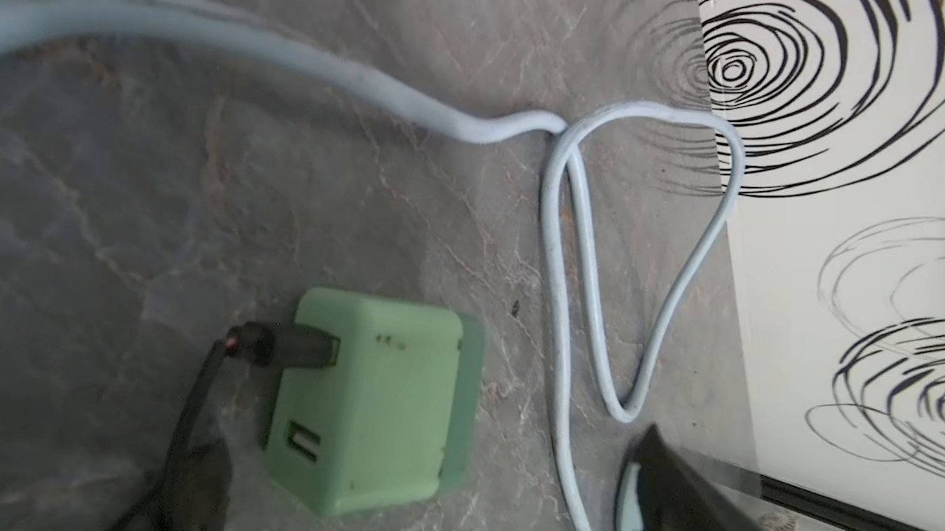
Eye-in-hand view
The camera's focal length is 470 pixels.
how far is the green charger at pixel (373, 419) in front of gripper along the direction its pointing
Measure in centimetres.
The forward distance from the fingertips along the gripper's axis to the green charger at pixel (373, 419) is 0.8 centimetres.
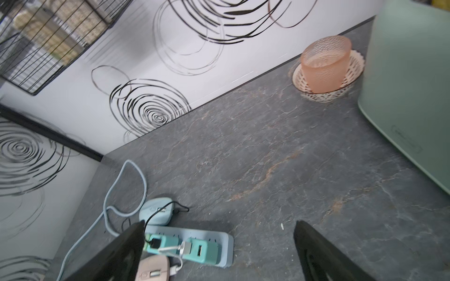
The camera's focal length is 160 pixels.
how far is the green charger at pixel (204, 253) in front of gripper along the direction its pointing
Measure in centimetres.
The forward distance from the fingertips along the gripper's axis to the green charger at pixel (204, 253) is 6.8 centimetres.
